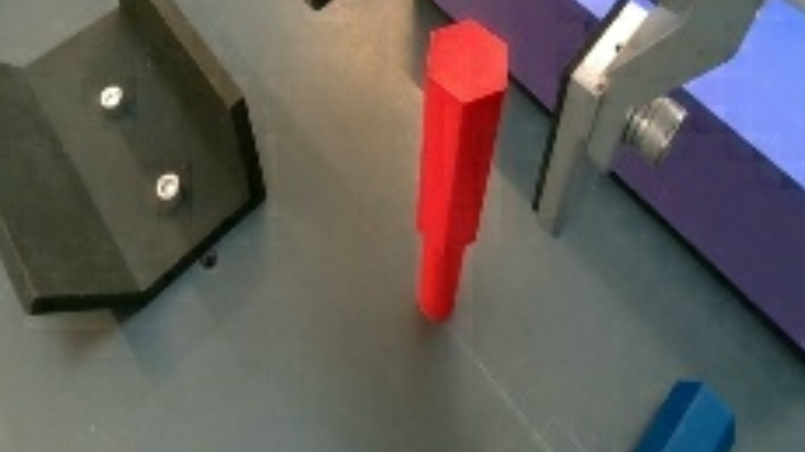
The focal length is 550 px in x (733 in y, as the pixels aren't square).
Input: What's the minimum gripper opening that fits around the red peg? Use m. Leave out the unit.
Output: 0.019
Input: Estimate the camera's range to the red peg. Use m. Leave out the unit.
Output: 0.136
